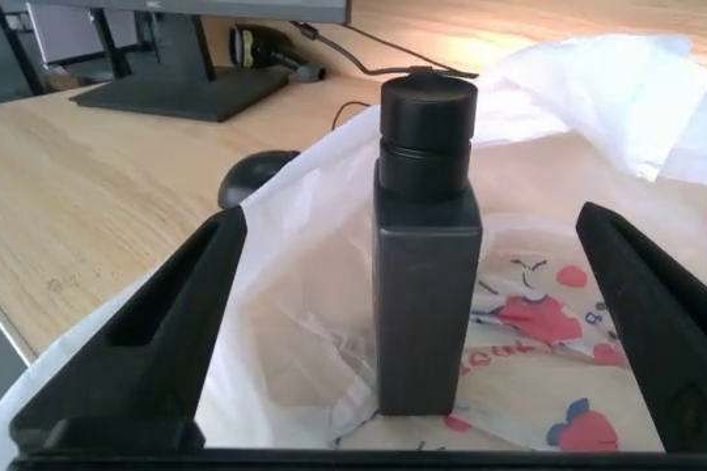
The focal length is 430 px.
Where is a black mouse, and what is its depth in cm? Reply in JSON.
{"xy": [258, 168], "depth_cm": 31.5}
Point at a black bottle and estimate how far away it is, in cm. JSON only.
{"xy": [427, 216], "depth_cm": 14.0}
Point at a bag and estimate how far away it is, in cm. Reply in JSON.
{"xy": [608, 115], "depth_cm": 17.7}
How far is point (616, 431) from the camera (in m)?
0.17
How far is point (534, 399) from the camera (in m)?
0.18
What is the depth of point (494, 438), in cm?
17.2
